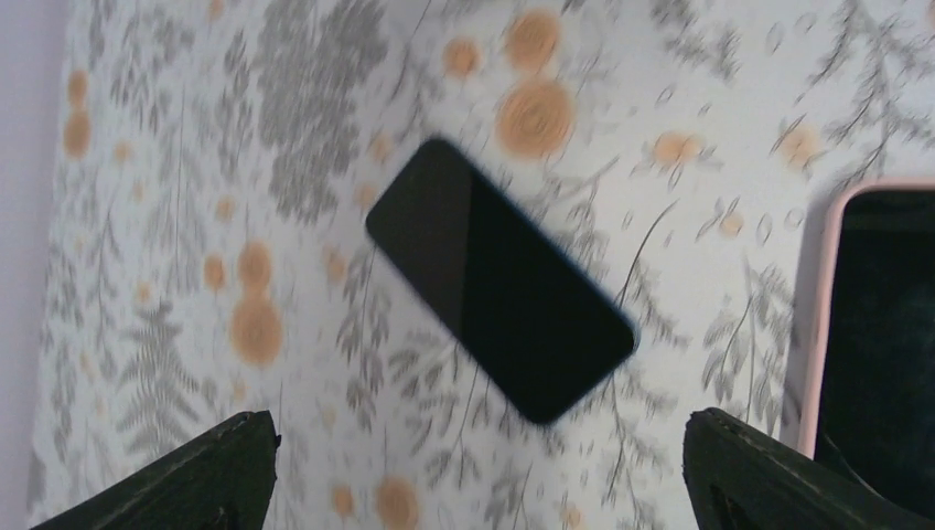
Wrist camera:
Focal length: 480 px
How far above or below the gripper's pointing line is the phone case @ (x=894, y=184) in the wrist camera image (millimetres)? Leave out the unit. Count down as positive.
-25
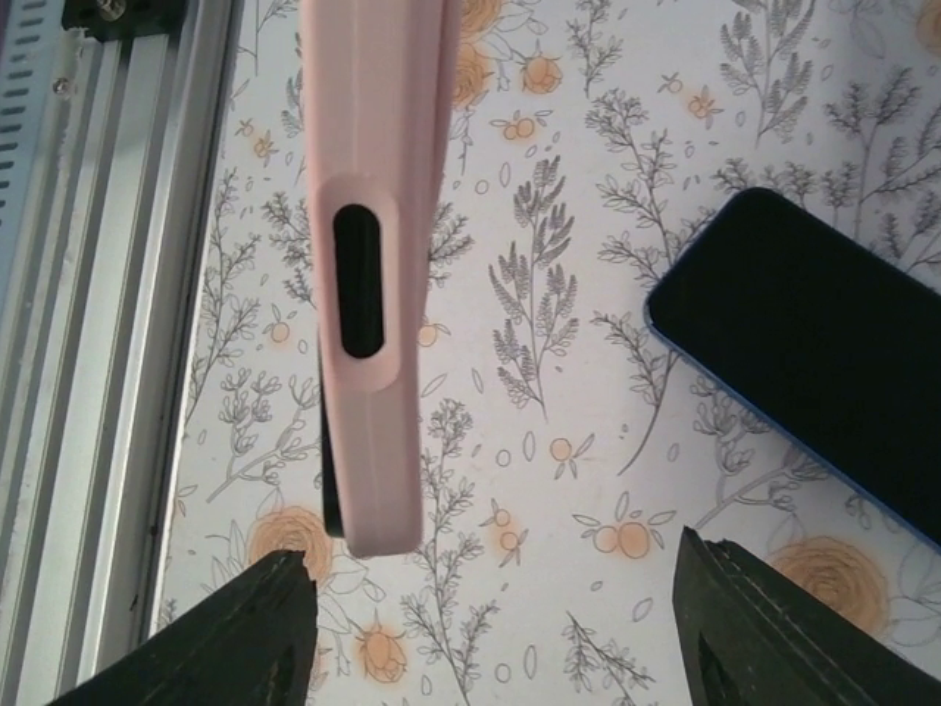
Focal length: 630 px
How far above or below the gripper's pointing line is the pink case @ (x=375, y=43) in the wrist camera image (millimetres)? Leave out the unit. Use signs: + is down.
-73
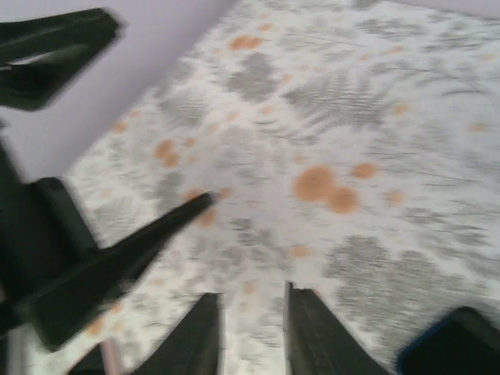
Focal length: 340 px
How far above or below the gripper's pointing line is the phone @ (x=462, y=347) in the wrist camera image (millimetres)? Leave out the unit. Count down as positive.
124
